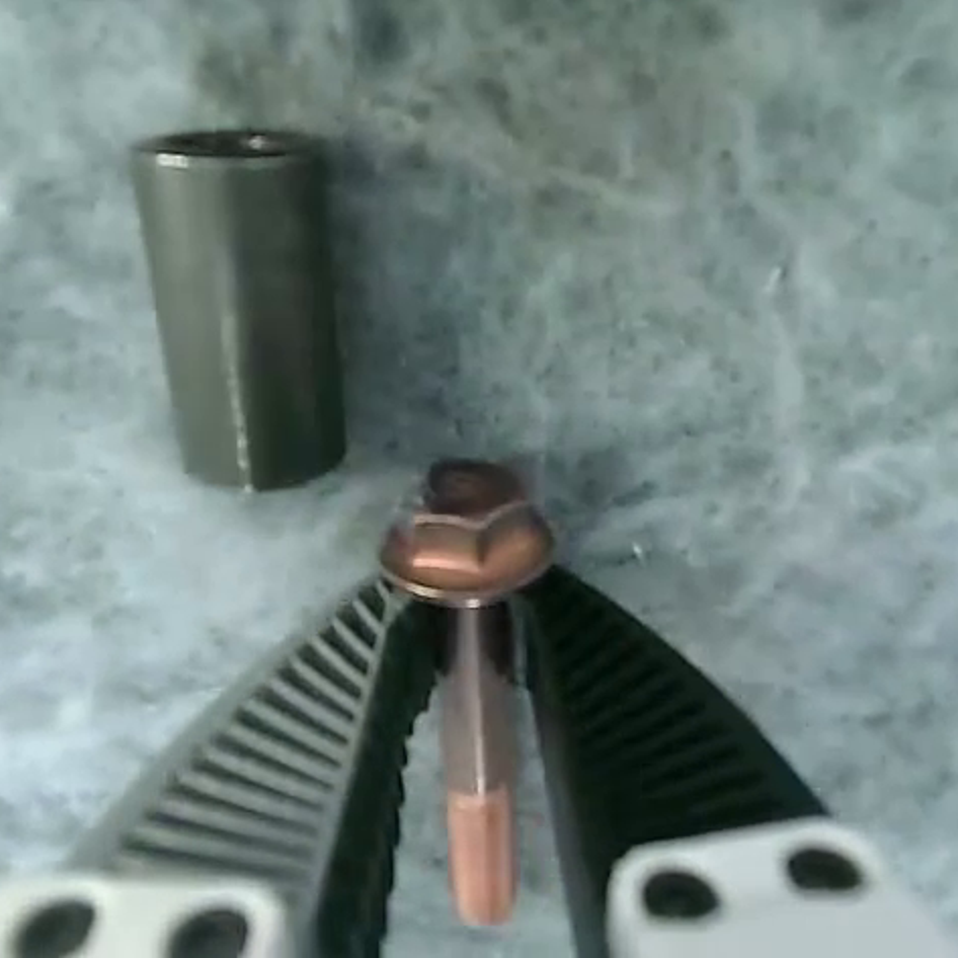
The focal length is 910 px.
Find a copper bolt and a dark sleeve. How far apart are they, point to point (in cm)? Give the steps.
Copper bolt: pixel (468, 695), depth ≈ 11.6 cm
Dark sleeve: pixel (244, 308), depth ≈ 8.5 cm
Difference in the image plane ≈ 4.7 cm
Depth difference = 11.6 - 8.5 = 3.1 cm
Total distance = √(difference in the image plane² + depth difference²) = √(4.7² + 3.1²) = 5.6 cm
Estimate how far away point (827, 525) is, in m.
0.111
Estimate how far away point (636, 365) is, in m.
0.102
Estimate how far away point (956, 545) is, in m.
0.112
